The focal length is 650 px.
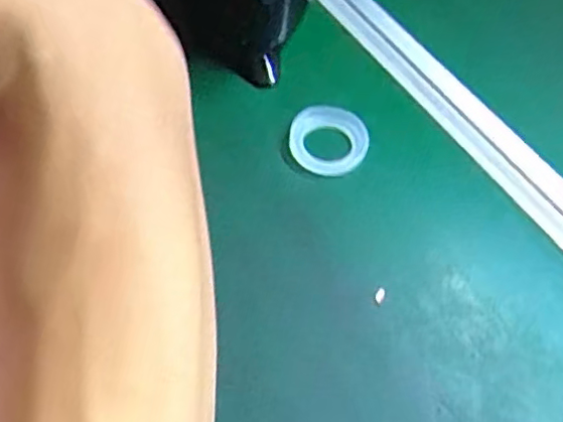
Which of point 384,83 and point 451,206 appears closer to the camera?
point 451,206

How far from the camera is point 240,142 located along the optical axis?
481mm

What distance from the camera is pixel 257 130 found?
48.6 centimetres

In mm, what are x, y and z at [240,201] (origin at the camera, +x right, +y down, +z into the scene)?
(-29, -6, 456)

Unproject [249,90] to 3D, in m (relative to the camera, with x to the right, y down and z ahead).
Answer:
(-0.026, -0.096, 0.516)

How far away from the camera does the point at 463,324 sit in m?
0.420

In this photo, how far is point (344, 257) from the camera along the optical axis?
17.36 inches

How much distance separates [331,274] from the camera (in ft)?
1.422

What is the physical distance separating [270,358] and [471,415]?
0.124 meters

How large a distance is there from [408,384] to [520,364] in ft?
0.237

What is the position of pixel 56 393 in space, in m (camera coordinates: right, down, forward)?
(-0.049, 0.039, 0.140)

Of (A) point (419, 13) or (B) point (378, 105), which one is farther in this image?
(A) point (419, 13)

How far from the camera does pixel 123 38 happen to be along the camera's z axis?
0.557 feet

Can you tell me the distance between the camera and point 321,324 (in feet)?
1.362

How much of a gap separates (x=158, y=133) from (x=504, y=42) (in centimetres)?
75.7

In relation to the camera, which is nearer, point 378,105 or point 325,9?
point 378,105

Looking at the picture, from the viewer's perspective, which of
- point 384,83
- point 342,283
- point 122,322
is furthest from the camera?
point 384,83

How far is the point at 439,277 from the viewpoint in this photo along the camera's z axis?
0.439 meters

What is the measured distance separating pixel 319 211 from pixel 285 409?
0.142 metres

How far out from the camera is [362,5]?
1.952 feet

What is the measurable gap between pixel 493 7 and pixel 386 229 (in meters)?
0.445

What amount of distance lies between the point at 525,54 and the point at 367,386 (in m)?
0.607

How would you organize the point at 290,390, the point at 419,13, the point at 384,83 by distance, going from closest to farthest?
the point at 290,390 → the point at 384,83 → the point at 419,13
